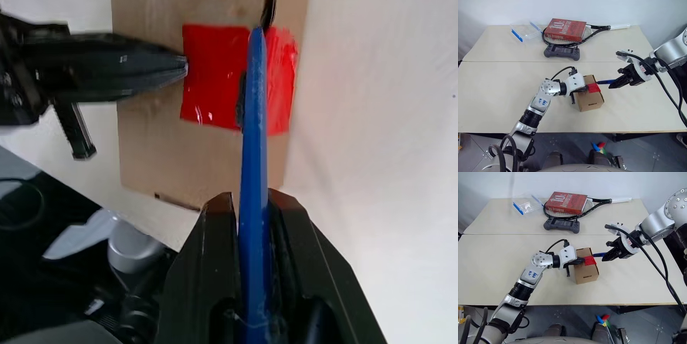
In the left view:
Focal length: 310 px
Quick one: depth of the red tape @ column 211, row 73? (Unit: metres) 0.145
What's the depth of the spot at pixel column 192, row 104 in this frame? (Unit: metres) 0.155
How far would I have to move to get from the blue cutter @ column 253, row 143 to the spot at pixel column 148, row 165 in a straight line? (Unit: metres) 0.116
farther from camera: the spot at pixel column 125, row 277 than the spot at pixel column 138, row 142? Yep
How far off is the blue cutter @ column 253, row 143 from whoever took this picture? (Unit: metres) 0.080
